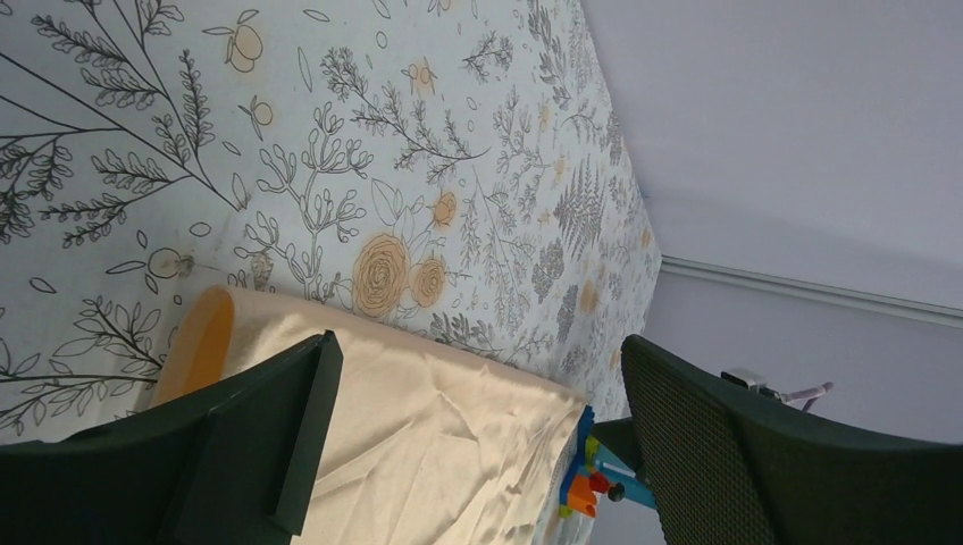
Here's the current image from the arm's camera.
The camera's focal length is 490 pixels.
### Left or right: which way must the jaws travel to line up with the cloth @ <452, 426>?
left

### how far forward along the approach axis is the cloth @ <452, 426> relative to the finger tips
(Unit: metres)
about 0.046 m

